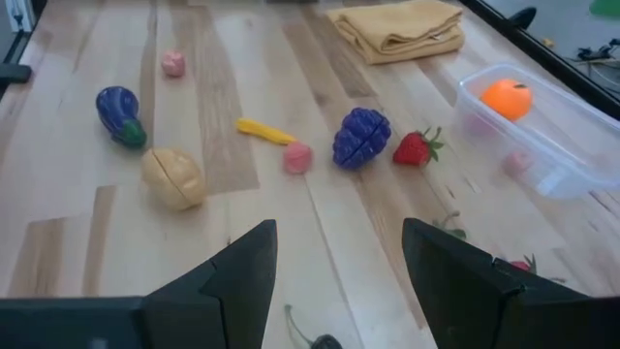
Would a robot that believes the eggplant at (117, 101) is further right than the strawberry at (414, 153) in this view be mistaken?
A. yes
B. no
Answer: A
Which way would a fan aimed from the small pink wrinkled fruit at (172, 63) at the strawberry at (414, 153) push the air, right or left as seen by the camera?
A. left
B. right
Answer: B
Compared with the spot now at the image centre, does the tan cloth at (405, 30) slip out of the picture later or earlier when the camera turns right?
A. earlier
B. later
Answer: B
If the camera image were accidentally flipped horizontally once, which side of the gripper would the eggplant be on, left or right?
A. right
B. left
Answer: A
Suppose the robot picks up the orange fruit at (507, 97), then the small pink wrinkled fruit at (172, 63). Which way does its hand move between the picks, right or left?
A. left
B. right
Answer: A
